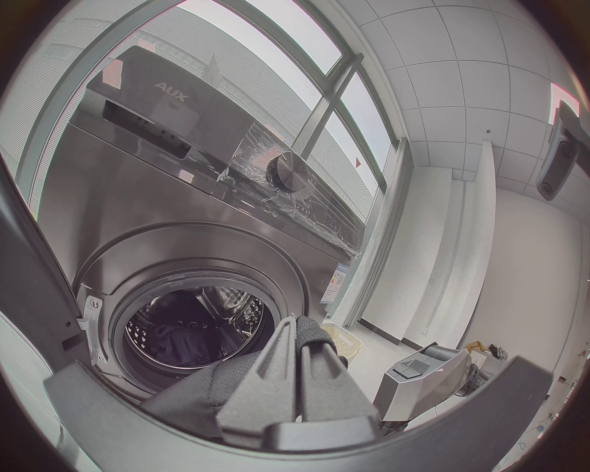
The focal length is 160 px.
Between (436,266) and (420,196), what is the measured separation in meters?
1.11

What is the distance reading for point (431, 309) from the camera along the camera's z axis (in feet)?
5.41

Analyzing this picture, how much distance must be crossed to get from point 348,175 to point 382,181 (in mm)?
795

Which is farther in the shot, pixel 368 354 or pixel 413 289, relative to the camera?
pixel 413 289

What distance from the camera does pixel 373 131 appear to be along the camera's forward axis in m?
1.62

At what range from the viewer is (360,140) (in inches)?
58.04

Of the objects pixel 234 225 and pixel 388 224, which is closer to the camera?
pixel 234 225

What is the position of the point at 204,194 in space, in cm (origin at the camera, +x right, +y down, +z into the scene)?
(-10.6, -4.8, 16.7)

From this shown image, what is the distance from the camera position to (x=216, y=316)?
525 mm

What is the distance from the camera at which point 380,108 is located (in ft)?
5.04

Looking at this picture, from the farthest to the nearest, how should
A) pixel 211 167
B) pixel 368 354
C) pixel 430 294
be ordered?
pixel 430 294, pixel 368 354, pixel 211 167

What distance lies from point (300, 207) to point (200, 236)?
0.15m

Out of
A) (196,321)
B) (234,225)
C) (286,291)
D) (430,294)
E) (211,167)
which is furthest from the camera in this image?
(430,294)

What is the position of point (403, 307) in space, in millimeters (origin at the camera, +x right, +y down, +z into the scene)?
(1517, 1002, 1845)

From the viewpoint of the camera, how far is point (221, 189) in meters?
0.18

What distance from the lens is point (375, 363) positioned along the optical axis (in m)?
1.15

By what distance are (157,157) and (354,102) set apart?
73.62 inches

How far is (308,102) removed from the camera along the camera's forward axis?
41.96 inches

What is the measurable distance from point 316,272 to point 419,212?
2561 millimetres

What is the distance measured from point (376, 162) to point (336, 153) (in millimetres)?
765

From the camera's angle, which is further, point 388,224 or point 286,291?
point 388,224

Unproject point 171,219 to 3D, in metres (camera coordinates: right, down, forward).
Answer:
(-0.141, -0.019, 0.153)

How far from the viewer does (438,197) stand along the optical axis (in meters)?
1.90
